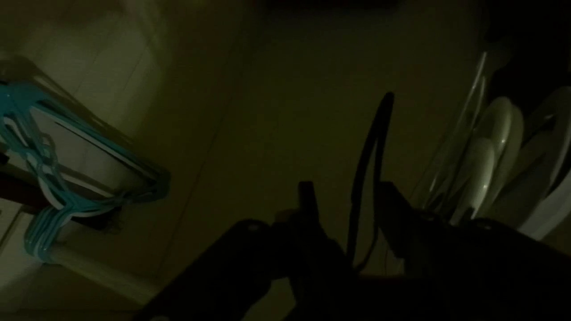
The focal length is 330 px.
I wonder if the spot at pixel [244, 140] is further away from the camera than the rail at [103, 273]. Yep
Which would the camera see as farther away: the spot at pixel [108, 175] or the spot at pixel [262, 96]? The more distant is the spot at pixel [262, 96].
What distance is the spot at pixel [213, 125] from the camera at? About 99.0 cm from the camera.
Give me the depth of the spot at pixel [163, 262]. I'd estimate 90.0 cm.
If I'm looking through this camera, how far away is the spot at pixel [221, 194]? Depth: 92.3 cm.
